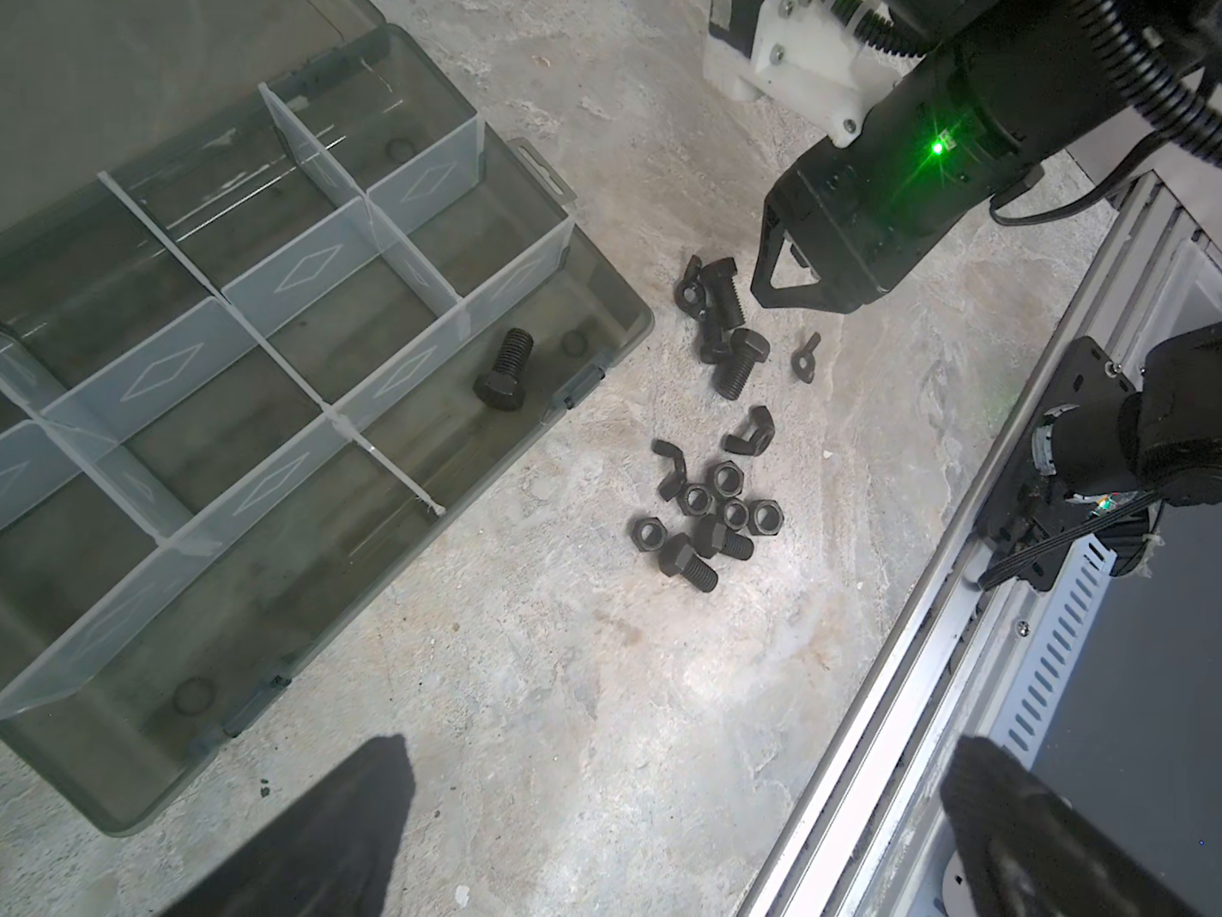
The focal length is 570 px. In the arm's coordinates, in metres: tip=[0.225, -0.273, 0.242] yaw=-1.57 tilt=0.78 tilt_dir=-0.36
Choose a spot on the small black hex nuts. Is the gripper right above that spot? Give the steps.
Small black hex nuts: at (726, 477)
Spot straight below the gripper: (540, 636)
Gap right in the image ≈ 0.107 m
Gap up in the image ≈ 0.085 m
Image right, in the arm's axes = (cos(yaw), sin(yaw)) = (cos(-1.57), sin(-1.57)) = (0.001, -1.000)
Image up, in the arm's axes = (-sin(yaw), cos(yaw)) = (1.000, 0.001)
Move = gap right · image right + gap up · image up = 0.107 · (0.001, -1.000) + 0.085 · (1.000, 0.001) = (0.085, -0.107) m
Target = tip + move = (0.225, -0.273) + (0.085, -0.107) = (0.310, -0.380) m
Length of the move = √(0.085² + (-0.107)²) = 0.137 m
Lined up (within 0.02 m)? 0.137 ≥ 0.02, so no
